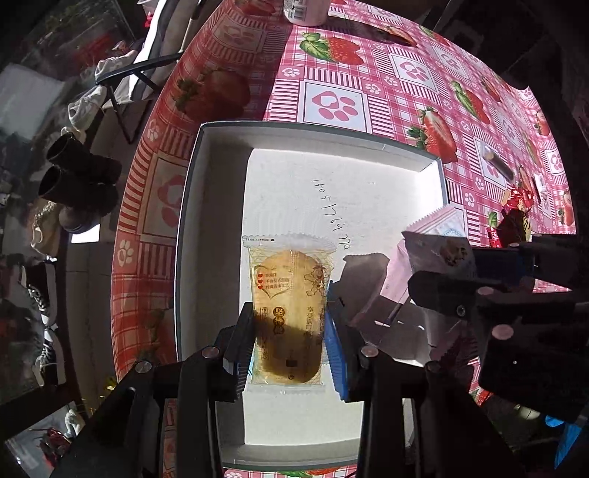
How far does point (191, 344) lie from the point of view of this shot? Looks like 14.9 cm.
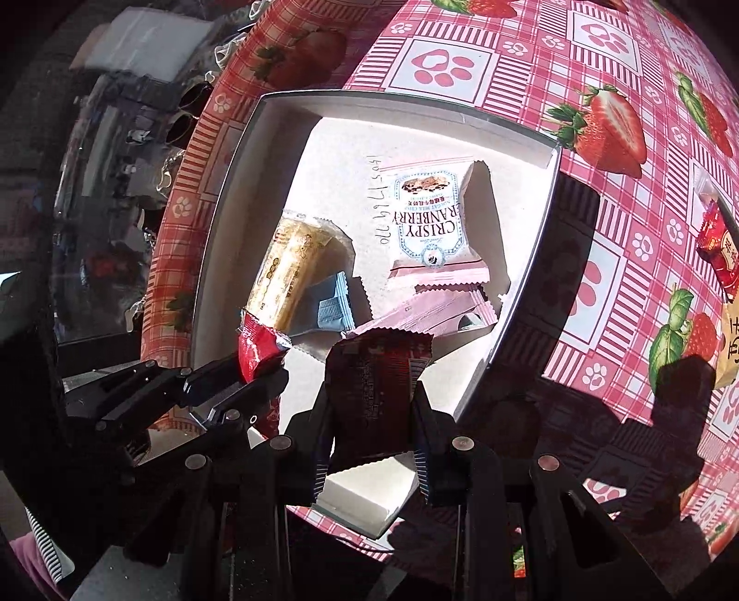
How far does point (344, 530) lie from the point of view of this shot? Looks like 22.2 cm.
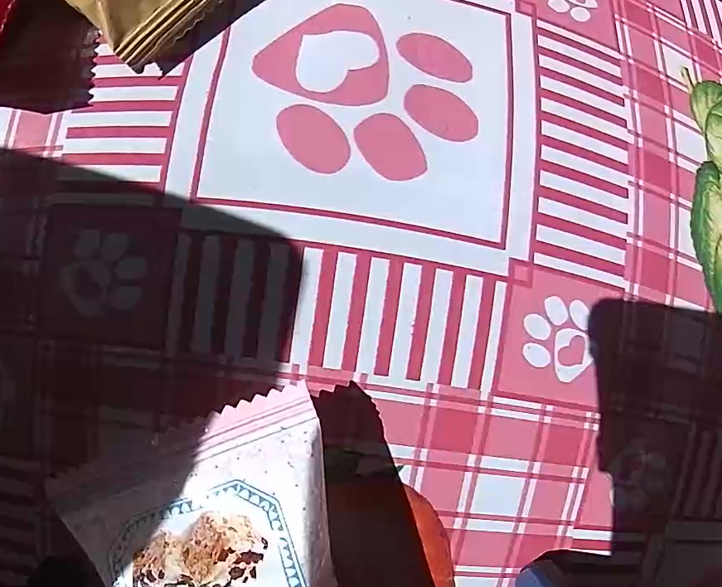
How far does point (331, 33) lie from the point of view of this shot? Looks like 13.9 cm.
